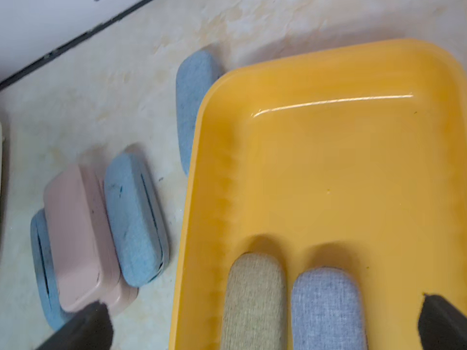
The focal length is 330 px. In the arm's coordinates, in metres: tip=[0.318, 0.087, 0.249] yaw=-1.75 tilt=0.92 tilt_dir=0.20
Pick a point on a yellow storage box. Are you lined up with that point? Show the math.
Yellow storage box: pixel (321, 60)
Where the gripper would land if it went straight down: (385, 290)
Gap right in the picture ≈ -0.028 m
Gap up in the picture ≈ 0.192 m
Picture right, in the arm's axes = (cos(yaw), sin(yaw)) = (cos(-1.75), sin(-1.75)) = (-0.178, -0.984)
Picture up, in the arm's axes = (-sin(yaw), cos(yaw)) = (0.984, -0.178)
Move = gap right * picture right + gap up * picture up = -0.028 * (-0.178, -0.984) + 0.192 * (0.984, -0.178) = (0.194, -0.007) m
New position = tip + move = (0.318, 0.087) + (0.194, -0.007) = (0.512, 0.080) m
Distance to move = sqrt(0.194^2 + (-0.007)^2) = 0.194 m
Lined up (within 0.02 m)? 0.194 >= 0.02, so no
